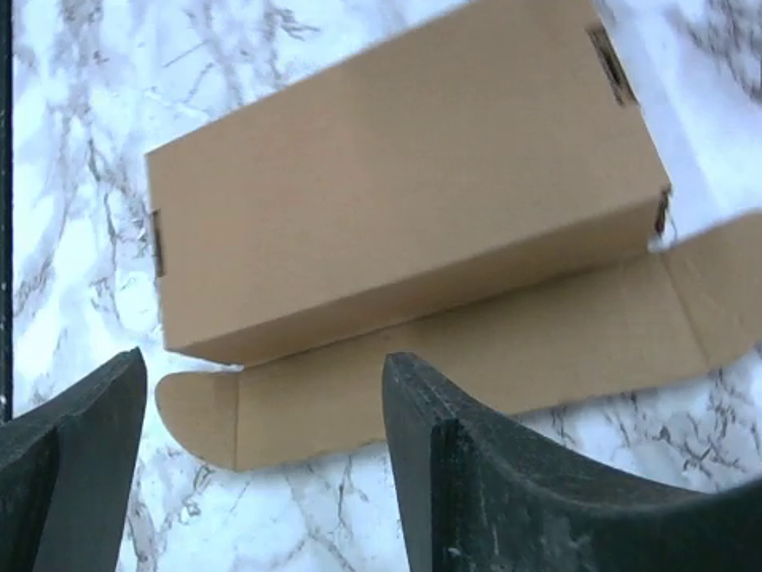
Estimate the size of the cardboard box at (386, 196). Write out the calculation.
Physical size ≈ 17.9 cm
Opposite edges: (160, 291), (631, 94)
Apparent size = sqrt((631 - 160)^2 + (291 - 94)^2) = 511 px
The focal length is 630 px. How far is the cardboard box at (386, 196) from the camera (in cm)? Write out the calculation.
Distance = focal length * physical size / apparent size = 630 * 17.9 / 511 = 22.1 cm
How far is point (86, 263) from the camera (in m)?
0.350
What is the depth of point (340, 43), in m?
0.306
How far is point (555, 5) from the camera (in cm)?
20.7
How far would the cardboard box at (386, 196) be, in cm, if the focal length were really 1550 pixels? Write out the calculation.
Distance = focal length * physical size / apparent size = 1550 * 17.9 / 511 = 54.3 cm
